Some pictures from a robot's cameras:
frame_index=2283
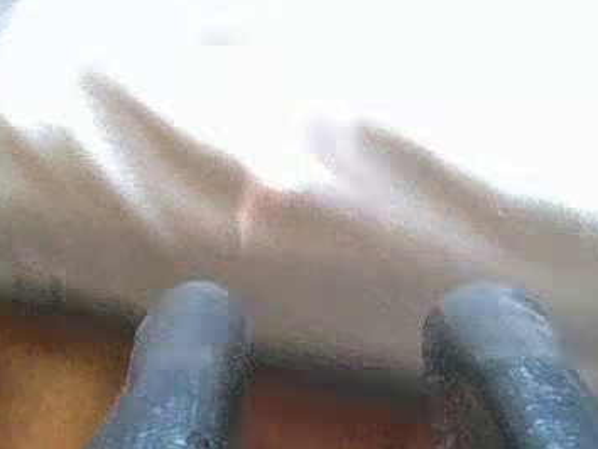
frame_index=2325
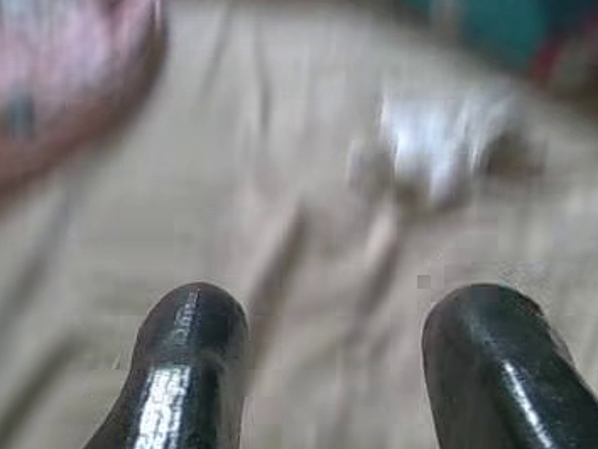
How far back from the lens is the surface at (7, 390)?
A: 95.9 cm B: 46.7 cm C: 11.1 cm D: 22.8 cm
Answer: B
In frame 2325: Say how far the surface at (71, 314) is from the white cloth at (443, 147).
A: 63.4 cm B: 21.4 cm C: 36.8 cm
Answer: C
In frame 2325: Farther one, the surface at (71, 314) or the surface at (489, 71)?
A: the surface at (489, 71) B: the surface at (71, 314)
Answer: A
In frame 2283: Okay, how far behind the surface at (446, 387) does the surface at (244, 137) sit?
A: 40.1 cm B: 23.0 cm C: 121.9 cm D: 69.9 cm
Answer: B
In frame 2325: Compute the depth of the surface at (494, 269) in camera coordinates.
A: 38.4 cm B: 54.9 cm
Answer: B
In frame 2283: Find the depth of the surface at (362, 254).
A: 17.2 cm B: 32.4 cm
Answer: B
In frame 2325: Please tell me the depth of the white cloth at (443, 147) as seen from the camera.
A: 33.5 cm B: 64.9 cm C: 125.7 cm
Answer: B
